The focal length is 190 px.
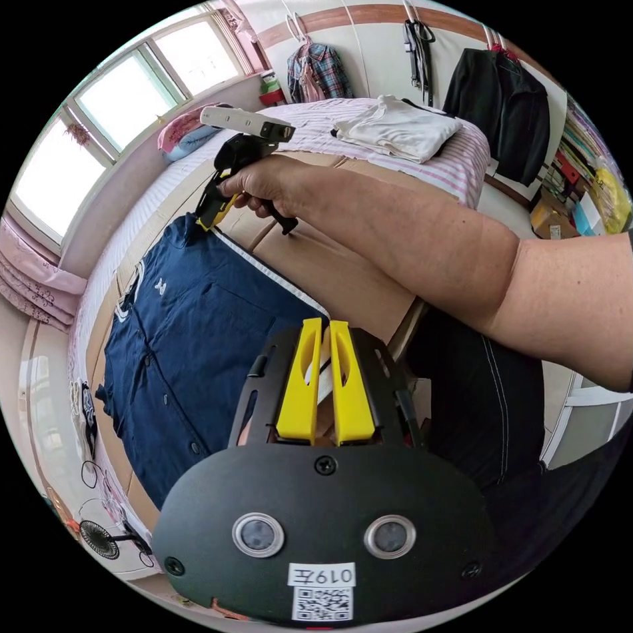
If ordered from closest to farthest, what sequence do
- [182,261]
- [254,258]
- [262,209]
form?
[262,209] → [254,258] → [182,261]

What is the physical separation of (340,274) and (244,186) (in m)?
0.18

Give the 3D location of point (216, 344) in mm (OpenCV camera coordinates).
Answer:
(-160, 44, 274)

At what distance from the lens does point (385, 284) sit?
9.77 inches

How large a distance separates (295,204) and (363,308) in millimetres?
161

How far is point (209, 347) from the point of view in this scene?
10.90 inches

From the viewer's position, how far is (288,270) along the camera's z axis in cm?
29.3

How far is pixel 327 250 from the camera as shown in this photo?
28.6 centimetres

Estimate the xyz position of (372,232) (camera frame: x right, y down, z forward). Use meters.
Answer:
(0.061, -0.091, 0.187)

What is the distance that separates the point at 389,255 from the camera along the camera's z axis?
193 millimetres

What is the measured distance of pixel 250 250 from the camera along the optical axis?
33.0 centimetres

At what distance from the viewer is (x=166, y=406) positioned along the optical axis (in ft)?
0.87

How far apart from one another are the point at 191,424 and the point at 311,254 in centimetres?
35.0

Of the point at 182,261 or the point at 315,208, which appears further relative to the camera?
the point at 182,261

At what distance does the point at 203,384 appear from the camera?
25.9 cm

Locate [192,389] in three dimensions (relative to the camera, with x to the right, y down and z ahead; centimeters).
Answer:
(-21.0, 12.2, 26.2)

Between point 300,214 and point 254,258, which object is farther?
point 254,258

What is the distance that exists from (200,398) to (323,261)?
297 millimetres

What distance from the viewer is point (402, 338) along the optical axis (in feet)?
0.76

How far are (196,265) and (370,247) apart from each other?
364 mm

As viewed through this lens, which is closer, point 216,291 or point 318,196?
point 318,196

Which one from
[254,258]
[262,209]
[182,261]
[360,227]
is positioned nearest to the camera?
[360,227]

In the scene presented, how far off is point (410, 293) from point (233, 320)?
26.6 cm
